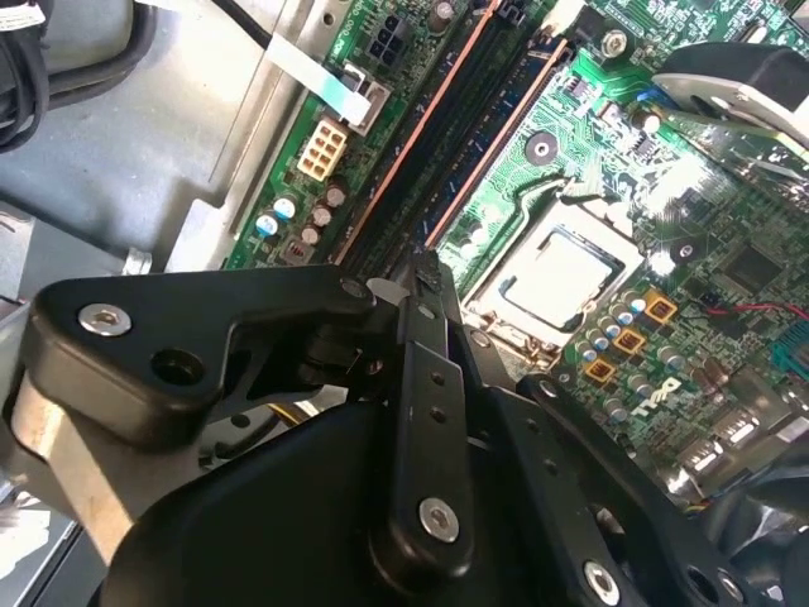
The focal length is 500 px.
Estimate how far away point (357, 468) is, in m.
0.07
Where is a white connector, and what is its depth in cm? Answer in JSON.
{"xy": [321, 149], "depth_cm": 17.0}
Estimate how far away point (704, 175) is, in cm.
18.6
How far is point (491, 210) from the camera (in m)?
0.19
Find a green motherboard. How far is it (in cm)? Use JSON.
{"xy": [708, 292], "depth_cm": 20.8}
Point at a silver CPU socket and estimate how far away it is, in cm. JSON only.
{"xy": [561, 273], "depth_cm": 20.0}
